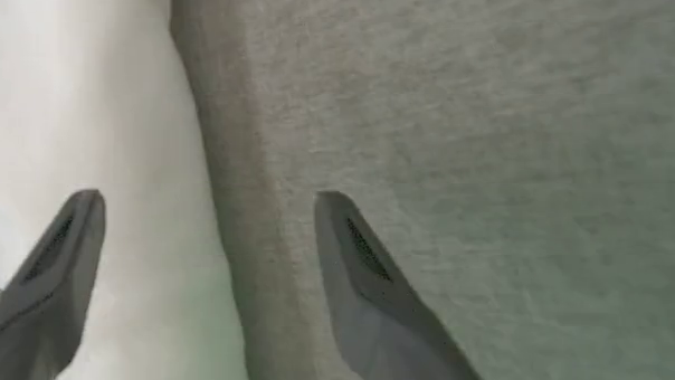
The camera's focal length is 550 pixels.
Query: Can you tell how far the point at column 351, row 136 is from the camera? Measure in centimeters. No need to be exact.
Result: 12 cm
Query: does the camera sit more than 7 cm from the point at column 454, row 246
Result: yes
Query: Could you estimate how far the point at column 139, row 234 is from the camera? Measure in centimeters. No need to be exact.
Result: 13 cm
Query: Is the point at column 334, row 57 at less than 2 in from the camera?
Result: no
